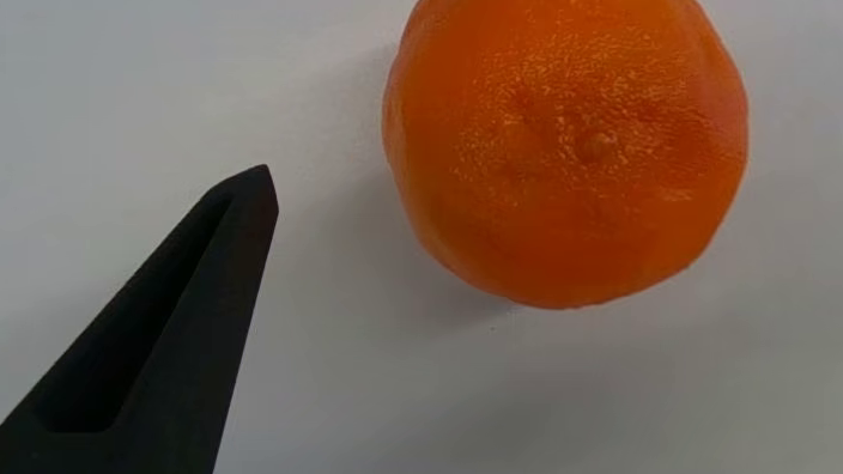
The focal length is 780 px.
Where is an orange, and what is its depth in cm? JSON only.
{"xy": [562, 95], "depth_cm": 12.8}
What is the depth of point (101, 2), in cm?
18.8
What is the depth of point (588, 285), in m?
0.140
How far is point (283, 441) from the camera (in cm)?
20.1
